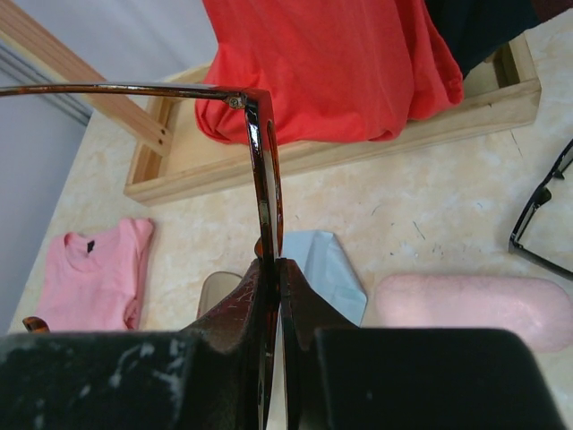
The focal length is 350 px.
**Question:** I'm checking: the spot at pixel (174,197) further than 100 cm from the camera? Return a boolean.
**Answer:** false

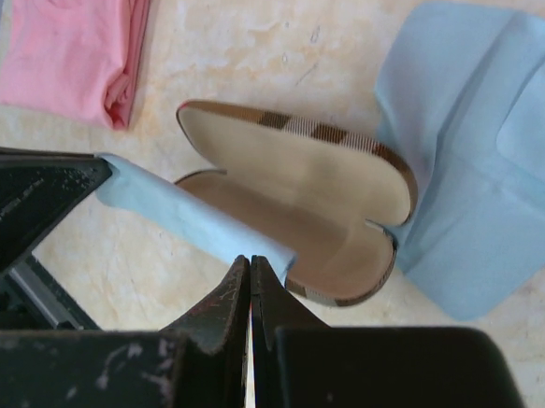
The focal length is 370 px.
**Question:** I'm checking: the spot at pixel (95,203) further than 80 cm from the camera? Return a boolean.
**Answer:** false

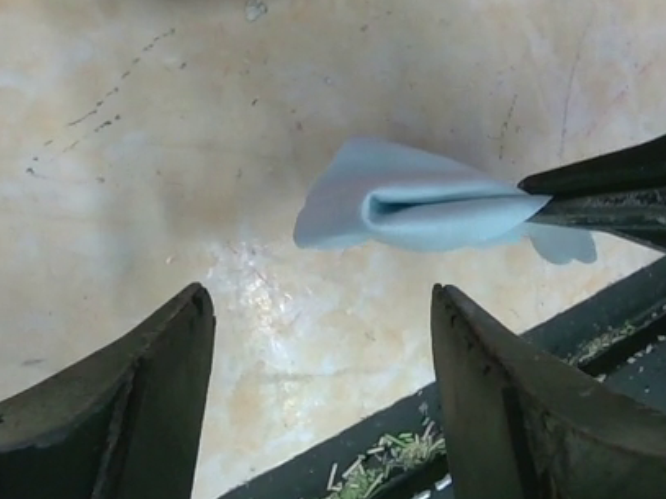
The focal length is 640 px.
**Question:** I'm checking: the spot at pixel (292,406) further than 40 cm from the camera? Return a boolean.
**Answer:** false

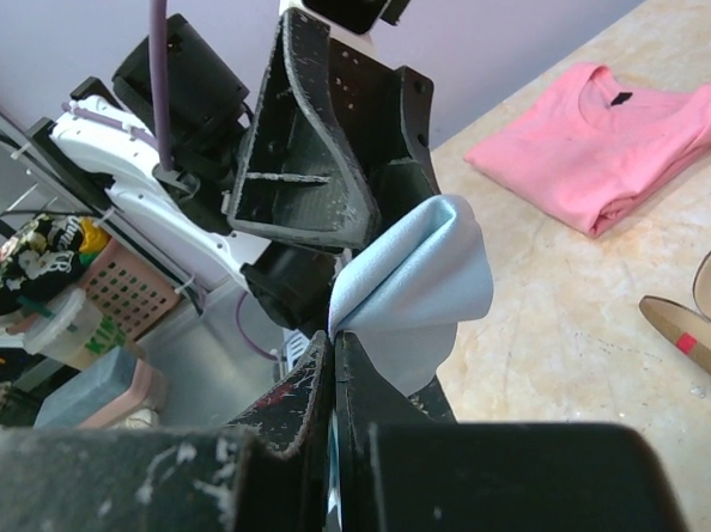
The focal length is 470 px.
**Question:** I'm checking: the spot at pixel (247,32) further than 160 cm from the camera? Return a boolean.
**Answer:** false

